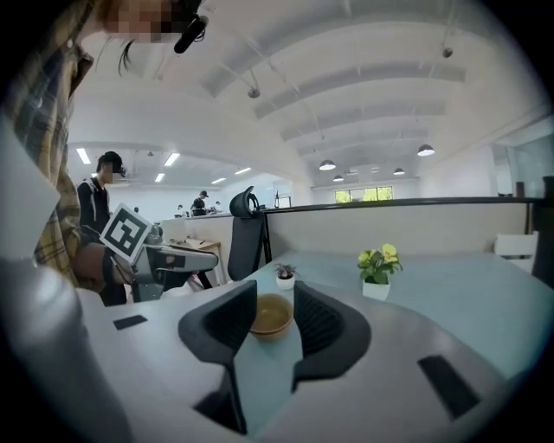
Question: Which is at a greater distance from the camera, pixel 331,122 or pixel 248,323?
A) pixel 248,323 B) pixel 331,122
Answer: B

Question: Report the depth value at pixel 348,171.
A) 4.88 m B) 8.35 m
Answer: A

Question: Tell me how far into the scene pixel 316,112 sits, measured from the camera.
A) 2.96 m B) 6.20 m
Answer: A

